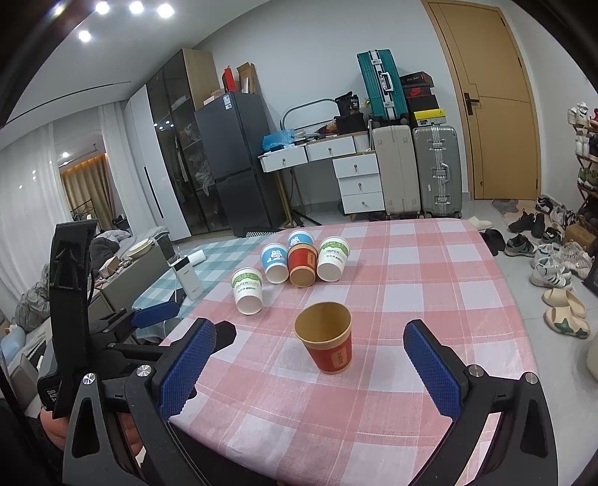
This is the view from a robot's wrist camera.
the blue cup at pixel (275, 254) depth estimate (millimetres): 550
lens-to-red paper cup at pixel (322, 326) distance (millimetres): 308
width across the blue cup at pixel (275, 254) (millimetres): 61
